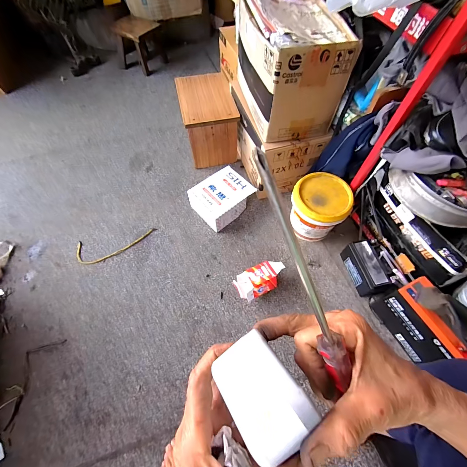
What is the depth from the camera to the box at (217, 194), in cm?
87.3
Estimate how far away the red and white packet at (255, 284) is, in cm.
73.3
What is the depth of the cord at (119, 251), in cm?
82.3
